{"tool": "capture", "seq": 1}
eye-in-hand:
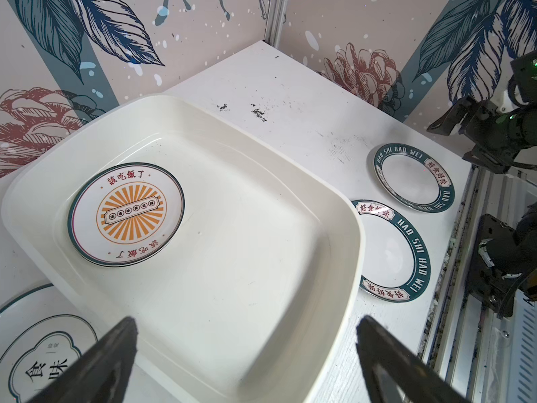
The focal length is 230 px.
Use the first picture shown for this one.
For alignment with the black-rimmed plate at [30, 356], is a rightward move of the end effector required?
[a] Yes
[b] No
[b] No
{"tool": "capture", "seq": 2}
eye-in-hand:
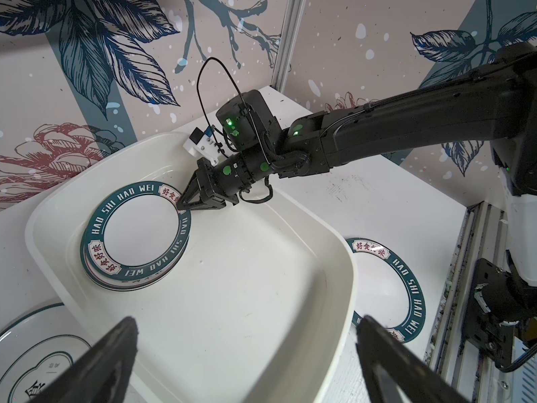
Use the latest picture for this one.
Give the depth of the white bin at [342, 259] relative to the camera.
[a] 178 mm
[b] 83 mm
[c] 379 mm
[c] 379 mm
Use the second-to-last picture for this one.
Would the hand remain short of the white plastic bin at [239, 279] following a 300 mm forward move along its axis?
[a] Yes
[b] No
[b] No
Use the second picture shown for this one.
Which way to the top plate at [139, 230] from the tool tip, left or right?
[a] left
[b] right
[a] left
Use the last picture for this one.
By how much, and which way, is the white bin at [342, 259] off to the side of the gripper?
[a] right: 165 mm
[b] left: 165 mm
[a] right: 165 mm
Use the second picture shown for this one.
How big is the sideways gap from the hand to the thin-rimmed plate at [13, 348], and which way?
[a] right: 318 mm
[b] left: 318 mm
[b] left: 318 mm
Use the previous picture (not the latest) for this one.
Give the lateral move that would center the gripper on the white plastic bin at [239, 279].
left: 7 mm
